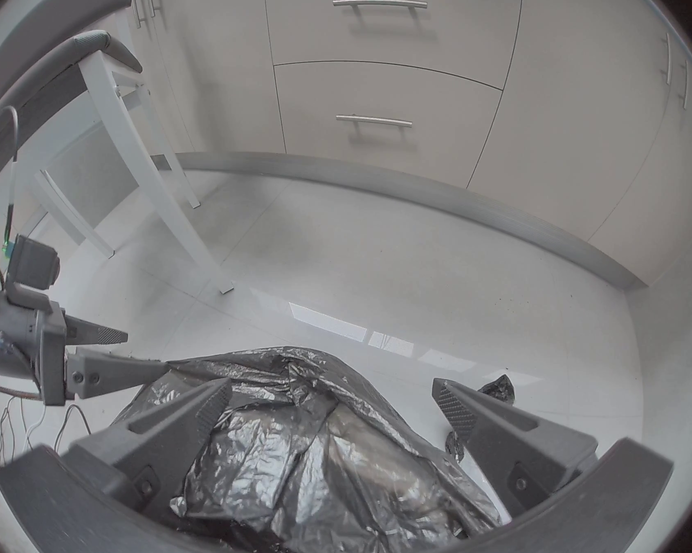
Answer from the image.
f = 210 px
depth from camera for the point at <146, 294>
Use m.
0.370 metres

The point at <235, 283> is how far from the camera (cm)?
40.0 centimetres

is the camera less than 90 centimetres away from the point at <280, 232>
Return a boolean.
True

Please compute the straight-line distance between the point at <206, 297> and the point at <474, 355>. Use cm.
52.3 centimetres

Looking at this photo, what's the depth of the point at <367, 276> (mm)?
420 millimetres

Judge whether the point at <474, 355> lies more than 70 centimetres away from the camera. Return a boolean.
False

